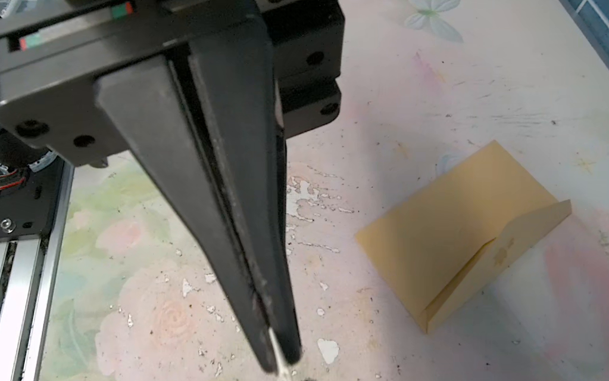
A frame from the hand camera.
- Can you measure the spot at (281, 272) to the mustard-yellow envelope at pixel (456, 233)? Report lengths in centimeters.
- about 37.4 centimeters
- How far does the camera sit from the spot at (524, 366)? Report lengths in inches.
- about 14.9 inches
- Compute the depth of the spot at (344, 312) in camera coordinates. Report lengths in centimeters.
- about 38.7 centimeters
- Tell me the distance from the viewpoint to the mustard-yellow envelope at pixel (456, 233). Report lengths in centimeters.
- about 43.5 centimeters
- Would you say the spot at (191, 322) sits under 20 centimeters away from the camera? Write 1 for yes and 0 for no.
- 0
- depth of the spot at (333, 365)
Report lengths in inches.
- about 14.3 inches
